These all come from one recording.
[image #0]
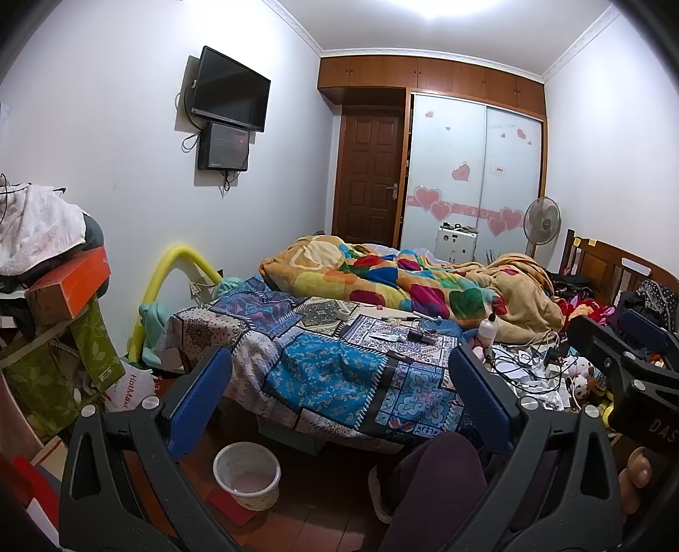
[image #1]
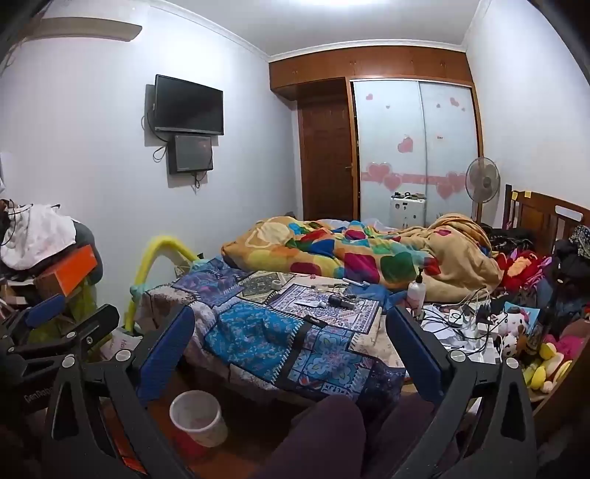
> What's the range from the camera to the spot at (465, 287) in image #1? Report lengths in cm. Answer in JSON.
{"answer_cm": 71.4}
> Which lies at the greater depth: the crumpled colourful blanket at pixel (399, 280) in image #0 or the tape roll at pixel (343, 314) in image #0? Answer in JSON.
{"answer": "crumpled colourful blanket"}
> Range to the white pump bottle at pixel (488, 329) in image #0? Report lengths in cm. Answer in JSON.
{"answer_cm": 77.5}
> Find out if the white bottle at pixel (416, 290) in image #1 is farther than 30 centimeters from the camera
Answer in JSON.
{"answer": true}
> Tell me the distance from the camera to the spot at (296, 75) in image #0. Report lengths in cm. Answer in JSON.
{"answer_cm": 193.1}
